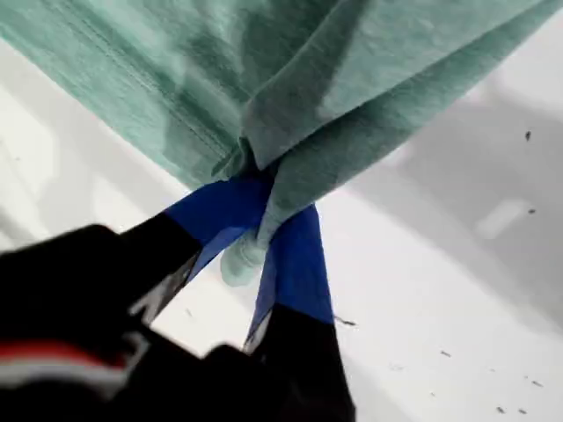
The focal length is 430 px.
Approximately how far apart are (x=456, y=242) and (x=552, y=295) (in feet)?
0.119

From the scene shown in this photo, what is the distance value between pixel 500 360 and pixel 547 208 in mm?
80

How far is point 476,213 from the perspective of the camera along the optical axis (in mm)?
143

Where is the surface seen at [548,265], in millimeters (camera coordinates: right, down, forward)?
(89, 18, 143)

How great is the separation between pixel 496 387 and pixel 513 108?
13.2cm

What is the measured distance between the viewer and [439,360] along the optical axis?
7.79 inches

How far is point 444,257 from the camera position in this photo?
0.526 ft

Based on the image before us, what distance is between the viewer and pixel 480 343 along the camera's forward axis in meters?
0.179

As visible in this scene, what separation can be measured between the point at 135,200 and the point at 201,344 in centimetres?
12.4

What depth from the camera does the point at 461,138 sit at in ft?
0.425

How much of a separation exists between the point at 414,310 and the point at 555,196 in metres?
0.077

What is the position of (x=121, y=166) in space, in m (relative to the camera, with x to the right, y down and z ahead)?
(-0.078, -0.022, 0.216)

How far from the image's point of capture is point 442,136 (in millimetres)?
132

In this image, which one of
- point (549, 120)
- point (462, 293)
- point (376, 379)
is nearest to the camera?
point (549, 120)

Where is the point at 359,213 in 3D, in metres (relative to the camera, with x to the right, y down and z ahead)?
(0.031, 0.001, 0.166)

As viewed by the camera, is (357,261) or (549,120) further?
(357,261)

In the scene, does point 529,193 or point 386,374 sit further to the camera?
point 386,374

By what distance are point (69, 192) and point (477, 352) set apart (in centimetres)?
22.9

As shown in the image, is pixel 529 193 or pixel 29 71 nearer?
pixel 529 193

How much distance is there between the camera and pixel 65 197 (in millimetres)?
260

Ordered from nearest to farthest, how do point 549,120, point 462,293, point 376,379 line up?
point 549,120
point 462,293
point 376,379

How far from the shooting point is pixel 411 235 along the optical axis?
161 mm

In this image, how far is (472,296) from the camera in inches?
6.52
